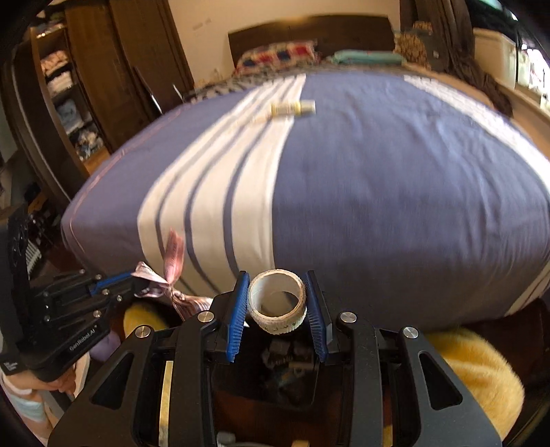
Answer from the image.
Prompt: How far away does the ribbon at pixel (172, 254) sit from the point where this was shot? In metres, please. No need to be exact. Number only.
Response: 0.18

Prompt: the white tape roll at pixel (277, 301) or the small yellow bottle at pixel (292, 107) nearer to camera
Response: white tape roll

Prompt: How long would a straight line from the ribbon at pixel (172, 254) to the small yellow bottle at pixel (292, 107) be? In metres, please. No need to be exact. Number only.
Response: 0.32

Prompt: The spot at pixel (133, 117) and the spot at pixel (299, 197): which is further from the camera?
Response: spot at pixel (133, 117)

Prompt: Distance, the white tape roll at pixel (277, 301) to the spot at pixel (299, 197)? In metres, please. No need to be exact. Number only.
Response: 0.11

